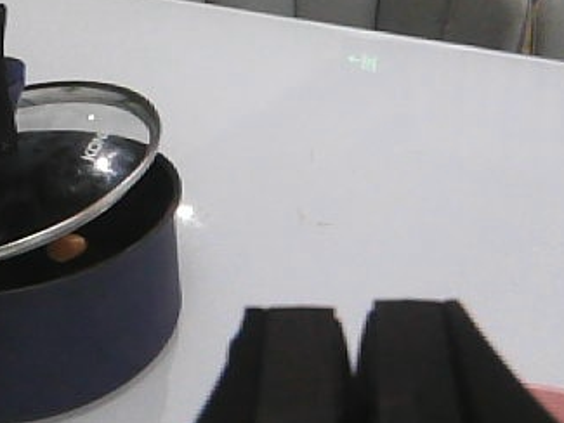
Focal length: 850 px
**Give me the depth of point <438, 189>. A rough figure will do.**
0.64 m

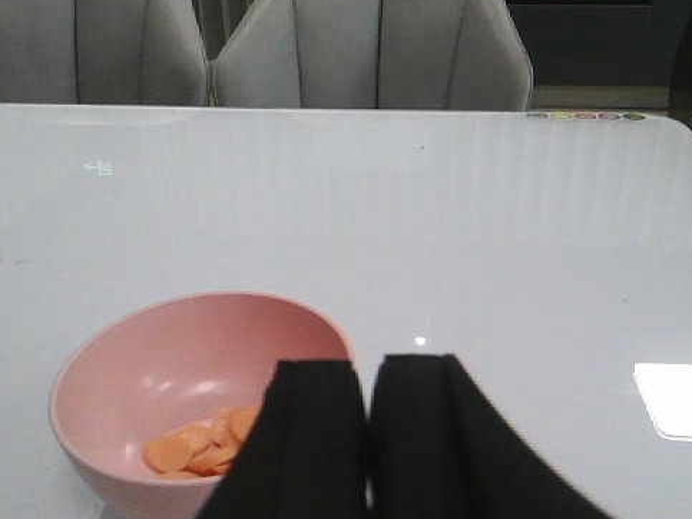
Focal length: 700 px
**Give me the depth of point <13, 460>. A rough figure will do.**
0.36 m

